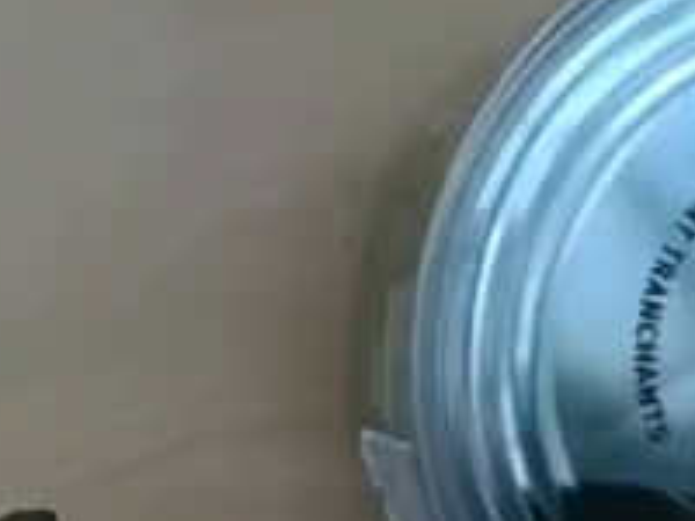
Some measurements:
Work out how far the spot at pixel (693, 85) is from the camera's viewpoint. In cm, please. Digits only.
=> 10.4
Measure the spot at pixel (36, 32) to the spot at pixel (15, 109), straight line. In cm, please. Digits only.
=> 0.9
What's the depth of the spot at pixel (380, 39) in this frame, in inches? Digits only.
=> 5.1
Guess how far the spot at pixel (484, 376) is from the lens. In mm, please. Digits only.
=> 101
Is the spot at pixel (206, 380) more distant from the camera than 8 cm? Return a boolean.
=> true
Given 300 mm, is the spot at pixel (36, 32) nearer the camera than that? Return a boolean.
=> true
